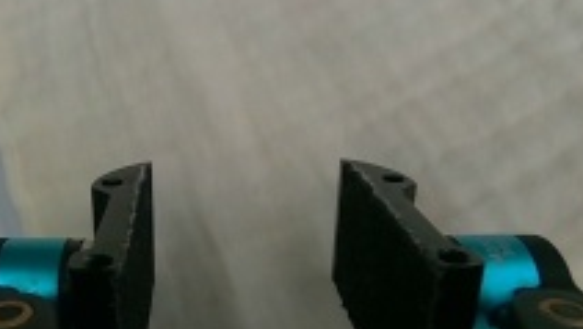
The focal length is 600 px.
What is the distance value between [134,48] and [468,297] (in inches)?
3.58

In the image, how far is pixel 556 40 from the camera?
0.443 ft

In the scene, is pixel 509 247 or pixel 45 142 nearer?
pixel 509 247

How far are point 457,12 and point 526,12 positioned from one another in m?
0.01

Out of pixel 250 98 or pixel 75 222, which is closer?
pixel 75 222

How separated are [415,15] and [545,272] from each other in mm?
72

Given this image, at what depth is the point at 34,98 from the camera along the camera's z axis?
0.13 m

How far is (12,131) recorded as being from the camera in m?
0.12

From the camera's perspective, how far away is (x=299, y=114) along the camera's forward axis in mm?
127

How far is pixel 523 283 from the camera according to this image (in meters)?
0.08

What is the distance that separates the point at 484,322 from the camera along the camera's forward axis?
0.259 ft

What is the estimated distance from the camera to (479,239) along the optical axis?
0.276 ft

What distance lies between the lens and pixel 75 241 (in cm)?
7.8

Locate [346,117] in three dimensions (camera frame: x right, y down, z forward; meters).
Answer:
(0.011, -0.009, 0.127)

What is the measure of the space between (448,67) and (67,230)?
8.3 centimetres

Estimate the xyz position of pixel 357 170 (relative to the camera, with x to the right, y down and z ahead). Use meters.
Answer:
(0.010, 0.001, 0.095)

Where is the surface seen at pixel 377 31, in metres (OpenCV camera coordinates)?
(0.018, -0.028, 0.135)

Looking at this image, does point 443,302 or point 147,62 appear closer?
point 443,302

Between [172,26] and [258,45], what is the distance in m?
0.02

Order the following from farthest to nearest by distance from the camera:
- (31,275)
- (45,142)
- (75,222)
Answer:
(45,142), (75,222), (31,275)

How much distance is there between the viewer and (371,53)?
0.13 metres

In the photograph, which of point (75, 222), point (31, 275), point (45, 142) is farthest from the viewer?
point (45, 142)

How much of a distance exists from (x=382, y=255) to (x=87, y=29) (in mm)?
89
